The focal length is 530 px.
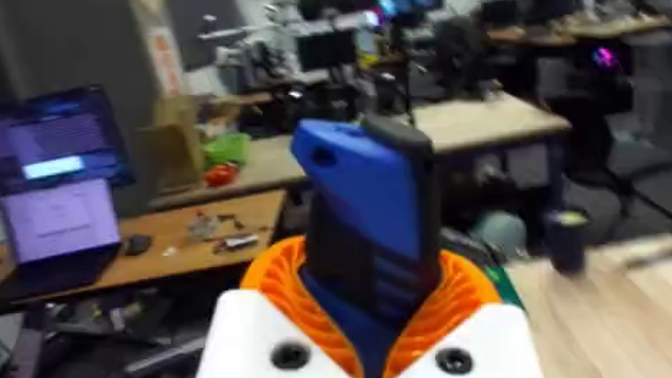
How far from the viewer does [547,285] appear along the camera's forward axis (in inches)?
33.90

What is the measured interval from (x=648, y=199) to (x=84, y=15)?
3021 millimetres

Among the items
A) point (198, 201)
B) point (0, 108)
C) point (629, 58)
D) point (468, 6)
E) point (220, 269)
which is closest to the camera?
point (220, 269)

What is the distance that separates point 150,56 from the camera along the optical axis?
2.841 meters

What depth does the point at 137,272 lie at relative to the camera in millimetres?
1501

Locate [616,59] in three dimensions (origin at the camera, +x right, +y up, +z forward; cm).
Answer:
(225.1, 103.8, 414.4)

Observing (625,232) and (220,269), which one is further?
(625,232)

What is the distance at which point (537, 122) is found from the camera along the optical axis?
2.318 metres

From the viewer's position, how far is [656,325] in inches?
27.91

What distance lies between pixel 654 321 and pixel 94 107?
5.616 feet

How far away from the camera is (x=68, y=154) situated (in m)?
1.829

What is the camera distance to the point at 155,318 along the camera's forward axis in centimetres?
160.8

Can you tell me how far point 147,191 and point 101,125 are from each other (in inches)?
25.60

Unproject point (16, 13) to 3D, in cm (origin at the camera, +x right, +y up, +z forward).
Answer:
(-158.0, 86.8, 271.3)

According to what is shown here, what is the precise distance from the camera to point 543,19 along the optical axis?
516.3cm

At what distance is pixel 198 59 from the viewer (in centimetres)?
468.8

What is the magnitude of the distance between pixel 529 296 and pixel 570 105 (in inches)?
66.93

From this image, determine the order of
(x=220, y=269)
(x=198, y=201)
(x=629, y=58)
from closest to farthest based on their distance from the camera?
(x=220, y=269) < (x=198, y=201) < (x=629, y=58)

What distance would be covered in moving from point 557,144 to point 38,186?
1.999 m

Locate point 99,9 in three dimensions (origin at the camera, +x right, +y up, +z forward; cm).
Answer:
(-118.0, 89.9, 272.5)

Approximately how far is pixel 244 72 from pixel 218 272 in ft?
10.333

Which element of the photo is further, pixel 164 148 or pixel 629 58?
pixel 629 58

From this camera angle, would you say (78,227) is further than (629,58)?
No
